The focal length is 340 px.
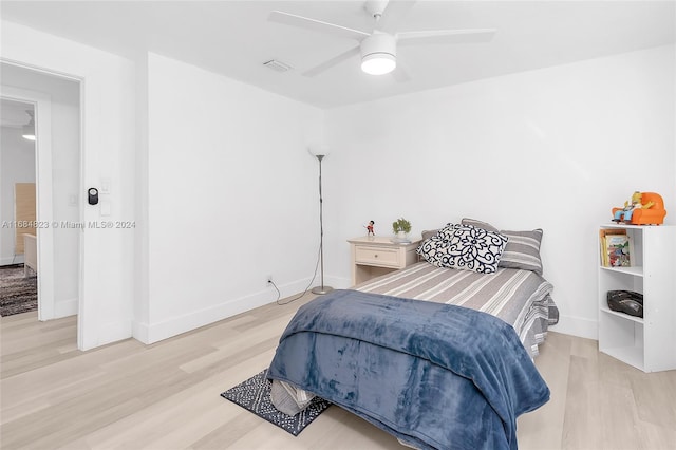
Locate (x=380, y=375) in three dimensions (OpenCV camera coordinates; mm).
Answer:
(193, 679, 1514)

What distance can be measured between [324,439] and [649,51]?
355cm

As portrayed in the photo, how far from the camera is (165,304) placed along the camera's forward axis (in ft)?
9.37

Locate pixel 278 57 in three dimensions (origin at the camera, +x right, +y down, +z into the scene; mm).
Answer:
(-496, -1390, 2785)

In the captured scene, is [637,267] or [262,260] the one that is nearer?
[637,267]

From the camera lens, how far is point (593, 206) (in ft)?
9.20

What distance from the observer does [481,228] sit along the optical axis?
3062 mm

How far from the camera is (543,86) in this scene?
9.79 ft

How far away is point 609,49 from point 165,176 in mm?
3700

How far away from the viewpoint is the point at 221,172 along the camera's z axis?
327cm

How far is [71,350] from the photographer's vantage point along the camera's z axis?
2670 millimetres

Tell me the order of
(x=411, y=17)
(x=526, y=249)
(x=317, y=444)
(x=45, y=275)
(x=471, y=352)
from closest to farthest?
(x=471, y=352), (x=317, y=444), (x=411, y=17), (x=526, y=249), (x=45, y=275)

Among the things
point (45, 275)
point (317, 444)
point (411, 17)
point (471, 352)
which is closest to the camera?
point (471, 352)

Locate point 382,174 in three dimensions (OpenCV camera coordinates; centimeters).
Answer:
(54, -60, 400)

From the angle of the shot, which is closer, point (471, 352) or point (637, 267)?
point (471, 352)

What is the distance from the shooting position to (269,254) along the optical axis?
150 inches

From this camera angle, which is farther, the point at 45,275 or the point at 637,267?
the point at 45,275

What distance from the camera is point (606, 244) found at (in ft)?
8.28

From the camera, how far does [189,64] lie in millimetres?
2957

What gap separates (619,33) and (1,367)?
500cm

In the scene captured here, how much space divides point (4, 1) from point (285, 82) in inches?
80.2

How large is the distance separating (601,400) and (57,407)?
312 cm

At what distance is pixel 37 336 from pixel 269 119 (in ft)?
9.77
